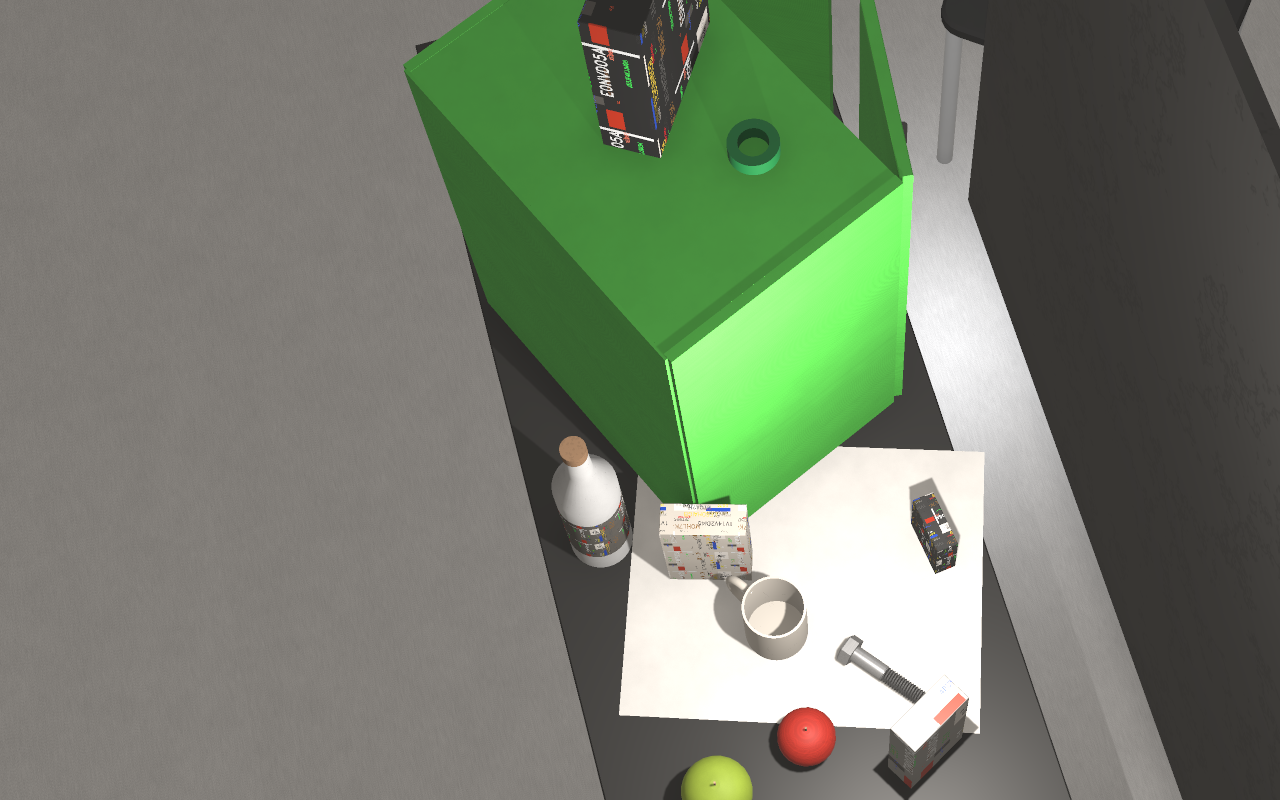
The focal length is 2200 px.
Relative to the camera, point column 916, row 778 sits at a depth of 8.2 ft.
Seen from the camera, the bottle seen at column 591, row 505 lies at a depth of 8.1 ft.
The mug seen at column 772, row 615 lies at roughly 8.6 ft from the camera.
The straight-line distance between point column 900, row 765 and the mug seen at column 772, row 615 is 0.8 ft.
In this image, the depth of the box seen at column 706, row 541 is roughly 8.2 ft.
